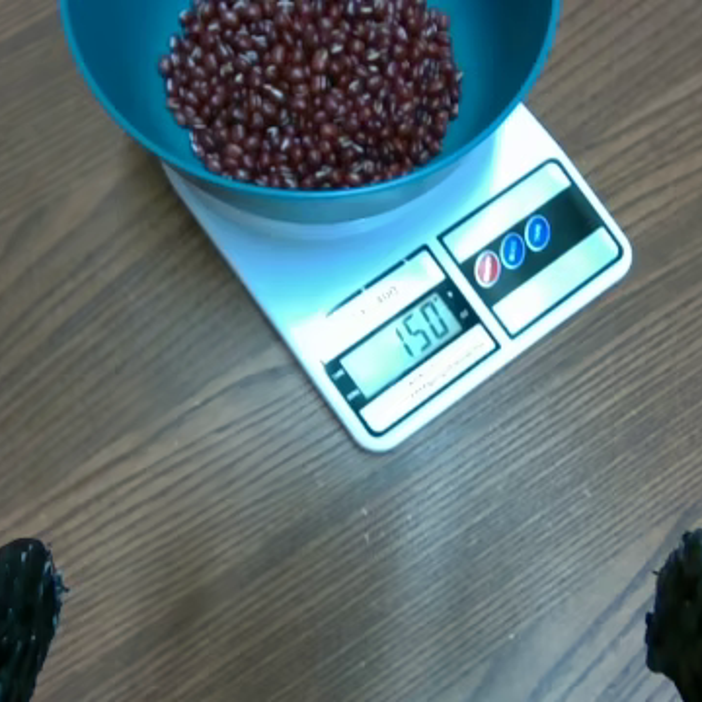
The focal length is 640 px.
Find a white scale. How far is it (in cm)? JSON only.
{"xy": [410, 295], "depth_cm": 27.3}
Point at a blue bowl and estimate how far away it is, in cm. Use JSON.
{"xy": [119, 30], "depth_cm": 23.4}
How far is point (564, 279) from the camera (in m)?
0.281
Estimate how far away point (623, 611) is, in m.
0.268
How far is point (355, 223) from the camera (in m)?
0.260
